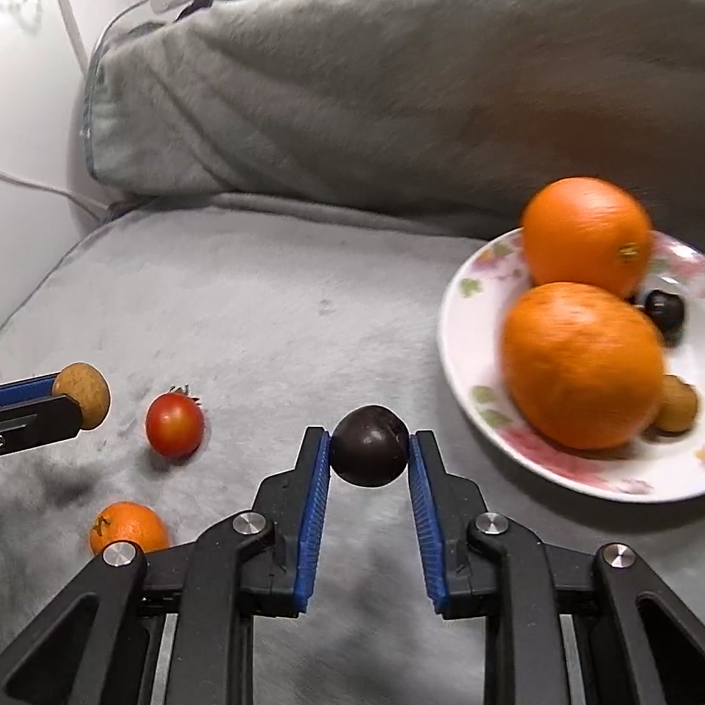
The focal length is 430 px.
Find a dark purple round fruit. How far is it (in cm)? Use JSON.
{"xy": [369, 455], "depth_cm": 11.1}
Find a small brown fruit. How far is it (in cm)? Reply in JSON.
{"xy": [677, 405], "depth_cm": 14.5}
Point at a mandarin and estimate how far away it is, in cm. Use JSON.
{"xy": [129, 528], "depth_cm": 14.6}
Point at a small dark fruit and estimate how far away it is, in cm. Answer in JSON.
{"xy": [665, 311], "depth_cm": 18.2}
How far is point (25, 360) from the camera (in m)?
0.29
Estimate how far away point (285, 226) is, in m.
0.34
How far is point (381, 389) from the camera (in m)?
0.21
